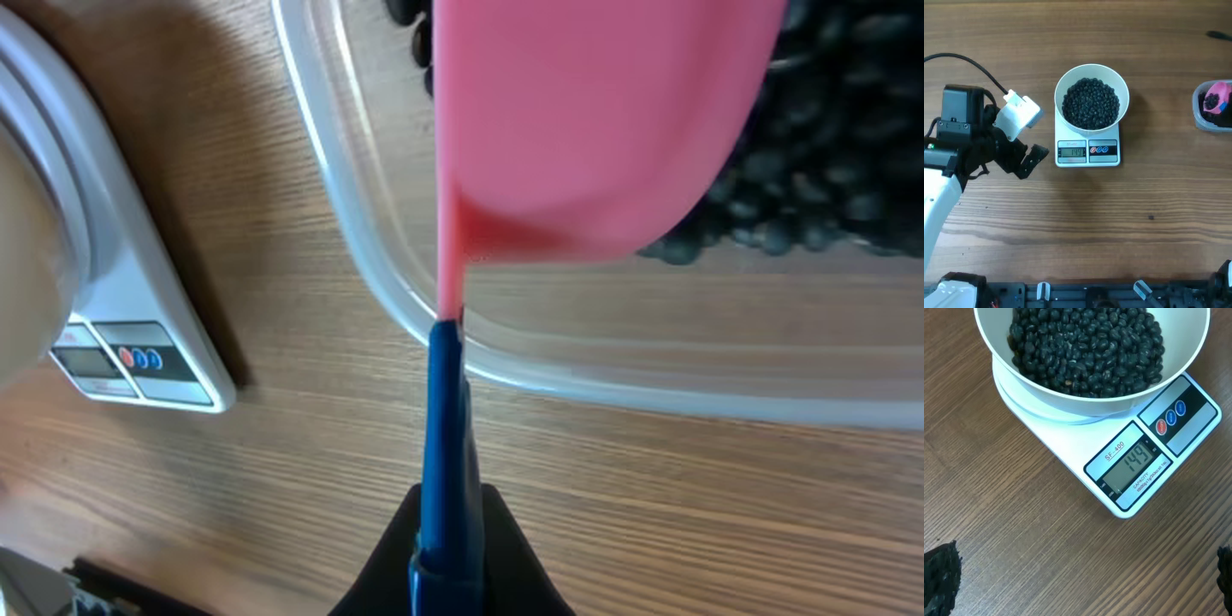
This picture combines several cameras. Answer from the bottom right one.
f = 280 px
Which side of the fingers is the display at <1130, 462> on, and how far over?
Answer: 3.2 centimeters to the right
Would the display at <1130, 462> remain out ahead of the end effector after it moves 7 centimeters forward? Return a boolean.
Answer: true
